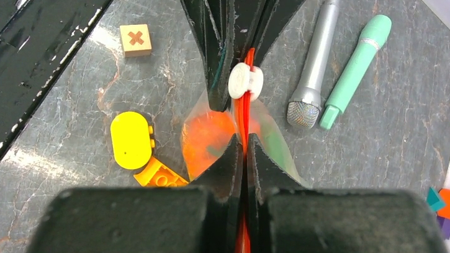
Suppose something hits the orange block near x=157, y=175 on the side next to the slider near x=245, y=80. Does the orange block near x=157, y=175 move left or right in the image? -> Left.
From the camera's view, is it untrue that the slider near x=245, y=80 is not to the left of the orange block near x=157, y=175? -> No.
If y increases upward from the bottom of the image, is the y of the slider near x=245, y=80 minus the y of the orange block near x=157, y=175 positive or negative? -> Positive.
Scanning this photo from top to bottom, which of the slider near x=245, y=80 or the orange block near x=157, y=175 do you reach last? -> The orange block.
